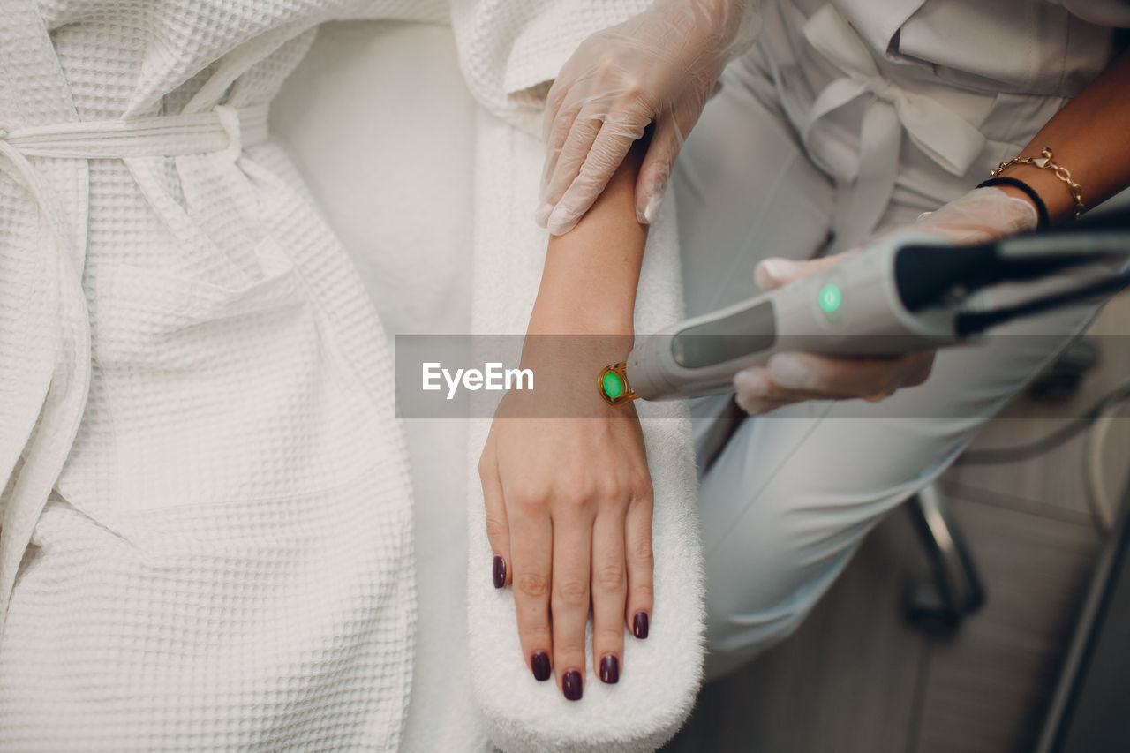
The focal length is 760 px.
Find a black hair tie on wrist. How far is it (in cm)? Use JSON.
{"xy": [1031, 194], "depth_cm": 42.1}
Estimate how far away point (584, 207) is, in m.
0.449
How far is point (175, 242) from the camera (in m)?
0.429
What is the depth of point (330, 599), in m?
0.399
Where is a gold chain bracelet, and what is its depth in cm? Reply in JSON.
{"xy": [1051, 166], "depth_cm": 43.2}
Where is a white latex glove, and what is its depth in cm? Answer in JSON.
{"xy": [869, 371], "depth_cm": 32.4}
